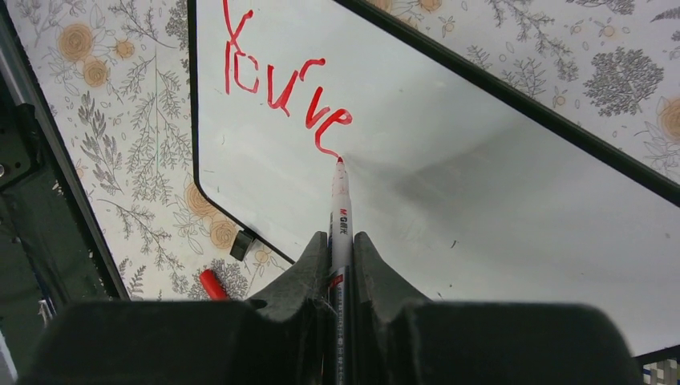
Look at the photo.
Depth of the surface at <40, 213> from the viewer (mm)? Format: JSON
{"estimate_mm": 351}
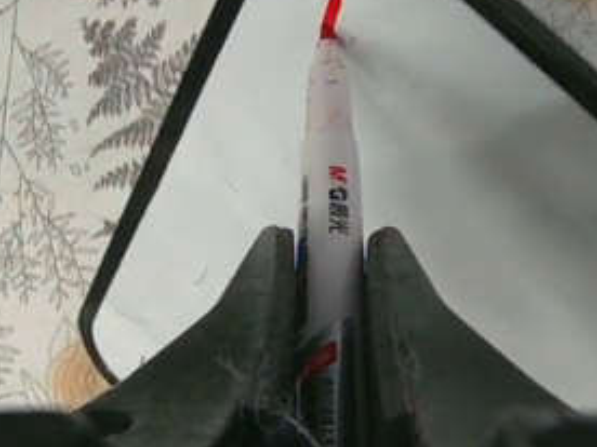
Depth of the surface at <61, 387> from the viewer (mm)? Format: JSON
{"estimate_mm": 353}
